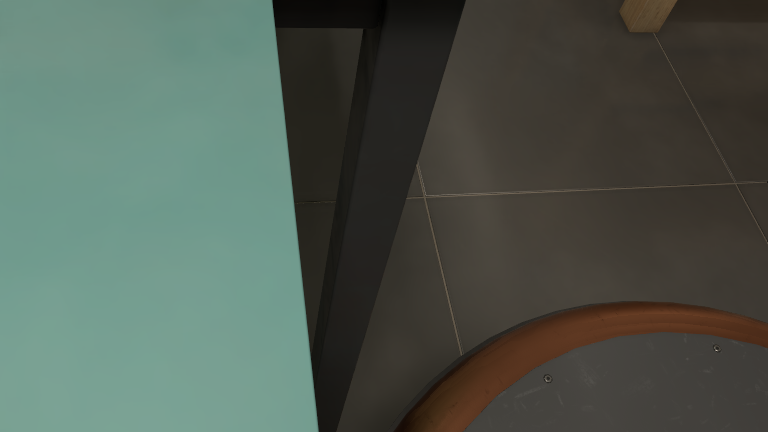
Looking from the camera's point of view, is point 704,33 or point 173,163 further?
point 704,33

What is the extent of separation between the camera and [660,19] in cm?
147.5

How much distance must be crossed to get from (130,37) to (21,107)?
0.098 feet

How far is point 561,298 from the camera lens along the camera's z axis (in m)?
1.08

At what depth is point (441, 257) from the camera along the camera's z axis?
3.593 ft

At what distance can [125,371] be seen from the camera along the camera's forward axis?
11.5 cm

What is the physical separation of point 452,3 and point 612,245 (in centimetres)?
98.5

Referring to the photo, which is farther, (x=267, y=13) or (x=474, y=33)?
(x=474, y=33)

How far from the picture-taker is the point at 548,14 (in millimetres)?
1489

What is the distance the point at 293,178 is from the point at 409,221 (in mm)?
205

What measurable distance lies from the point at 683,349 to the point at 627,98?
0.92 meters

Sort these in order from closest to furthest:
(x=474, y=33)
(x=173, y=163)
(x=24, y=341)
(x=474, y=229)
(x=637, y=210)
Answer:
(x=24, y=341)
(x=173, y=163)
(x=474, y=229)
(x=637, y=210)
(x=474, y=33)

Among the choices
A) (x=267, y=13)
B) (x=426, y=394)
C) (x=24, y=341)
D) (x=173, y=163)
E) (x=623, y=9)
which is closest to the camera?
(x=24, y=341)

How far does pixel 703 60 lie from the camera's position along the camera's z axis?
1479 mm

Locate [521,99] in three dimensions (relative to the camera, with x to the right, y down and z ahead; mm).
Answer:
(265, -224, 1327)

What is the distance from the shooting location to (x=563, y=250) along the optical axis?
3.736 feet

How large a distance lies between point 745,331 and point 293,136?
0.80 meters

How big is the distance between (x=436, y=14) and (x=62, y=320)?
18.1 cm

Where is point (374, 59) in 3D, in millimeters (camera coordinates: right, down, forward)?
(-4, -62, 272)

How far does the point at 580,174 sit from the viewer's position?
4.070ft

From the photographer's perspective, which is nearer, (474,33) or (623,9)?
(474,33)

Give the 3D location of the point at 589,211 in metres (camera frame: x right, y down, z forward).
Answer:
(0.356, -0.008, 1.195)

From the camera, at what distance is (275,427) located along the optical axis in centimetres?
11.4
